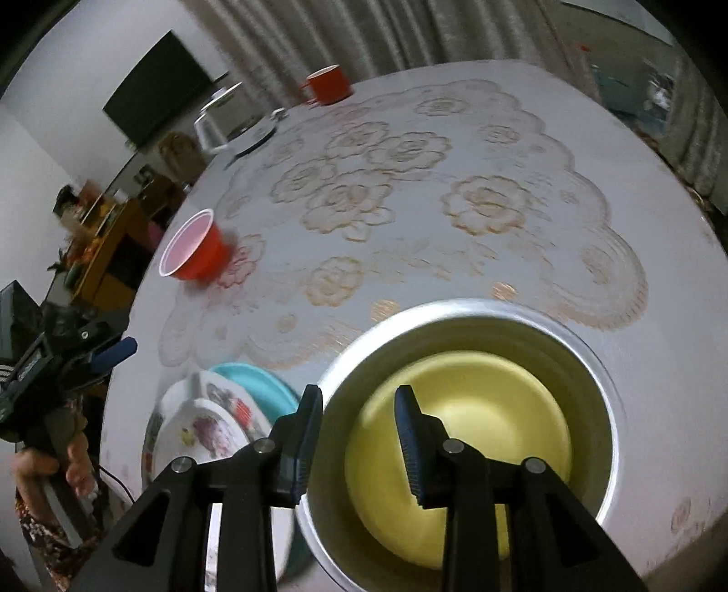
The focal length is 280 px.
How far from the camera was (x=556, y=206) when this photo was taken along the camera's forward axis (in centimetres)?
20.2

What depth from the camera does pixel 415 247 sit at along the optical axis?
24.0 centimetres

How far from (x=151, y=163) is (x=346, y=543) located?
9.407 feet

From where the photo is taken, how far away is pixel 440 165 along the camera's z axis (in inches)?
11.04

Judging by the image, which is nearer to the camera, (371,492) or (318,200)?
(371,492)

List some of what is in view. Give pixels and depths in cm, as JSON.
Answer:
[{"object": "plates", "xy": [205, 424], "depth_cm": 21.3}, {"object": "red bowl", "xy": [196, 248], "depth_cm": 30.0}, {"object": "steel bowl", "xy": [455, 310], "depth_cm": 14.3}, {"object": "yellow bowl", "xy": [478, 433], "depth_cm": 14.9}]

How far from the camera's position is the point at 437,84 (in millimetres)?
407

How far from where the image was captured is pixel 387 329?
0.15 m

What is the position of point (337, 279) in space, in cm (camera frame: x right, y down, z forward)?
(-1.8, -3.6, 25.6)

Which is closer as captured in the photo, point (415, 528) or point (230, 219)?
point (415, 528)

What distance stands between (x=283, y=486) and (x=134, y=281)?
10.292ft

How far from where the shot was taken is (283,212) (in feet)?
1.14

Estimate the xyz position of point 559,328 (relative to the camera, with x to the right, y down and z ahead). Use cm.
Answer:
(10.3, 0.5, 11.6)

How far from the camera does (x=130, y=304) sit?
81.35 inches

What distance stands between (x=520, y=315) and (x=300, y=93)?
76.65 inches

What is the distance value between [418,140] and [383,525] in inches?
16.43

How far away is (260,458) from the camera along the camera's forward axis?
7.1cm

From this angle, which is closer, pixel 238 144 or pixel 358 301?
pixel 358 301
